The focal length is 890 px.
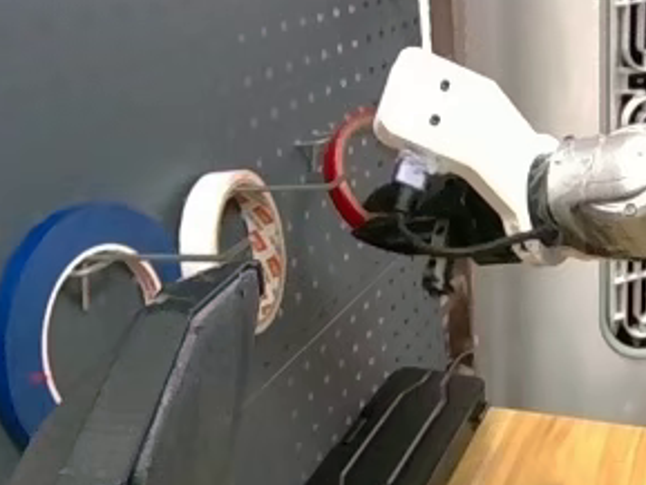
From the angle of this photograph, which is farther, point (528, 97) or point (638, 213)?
point (528, 97)

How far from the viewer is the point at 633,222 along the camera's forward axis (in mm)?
394

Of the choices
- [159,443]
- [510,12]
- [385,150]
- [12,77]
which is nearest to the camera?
[159,443]

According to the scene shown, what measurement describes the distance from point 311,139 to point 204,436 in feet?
1.630

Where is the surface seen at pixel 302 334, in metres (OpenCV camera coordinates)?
(-0.013, 0.061, 0.593)

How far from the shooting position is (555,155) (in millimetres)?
429

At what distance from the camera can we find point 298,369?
0.588m

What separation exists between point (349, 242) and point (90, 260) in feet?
0.922

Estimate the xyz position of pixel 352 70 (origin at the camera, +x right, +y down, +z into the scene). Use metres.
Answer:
(0.021, -0.124, 0.639)

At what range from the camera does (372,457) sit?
62.0cm

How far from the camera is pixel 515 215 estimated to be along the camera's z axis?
1.407 ft

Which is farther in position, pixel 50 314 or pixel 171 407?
pixel 50 314

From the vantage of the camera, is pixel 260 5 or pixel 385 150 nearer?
pixel 260 5

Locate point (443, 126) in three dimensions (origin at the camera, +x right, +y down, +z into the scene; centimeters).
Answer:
(5.6, -5.5, 41.0)

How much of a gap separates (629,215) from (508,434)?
33.4 centimetres

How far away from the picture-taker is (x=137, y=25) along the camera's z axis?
0.432 m

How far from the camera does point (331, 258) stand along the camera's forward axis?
0.625 meters

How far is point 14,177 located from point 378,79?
370 millimetres

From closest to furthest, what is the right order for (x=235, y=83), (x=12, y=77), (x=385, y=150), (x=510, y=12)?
(x=12, y=77) → (x=235, y=83) → (x=385, y=150) → (x=510, y=12)

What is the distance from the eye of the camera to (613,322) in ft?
3.138

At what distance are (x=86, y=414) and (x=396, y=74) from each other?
1.099 feet

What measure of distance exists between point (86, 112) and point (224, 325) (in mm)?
311

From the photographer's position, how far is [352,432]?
2.153ft
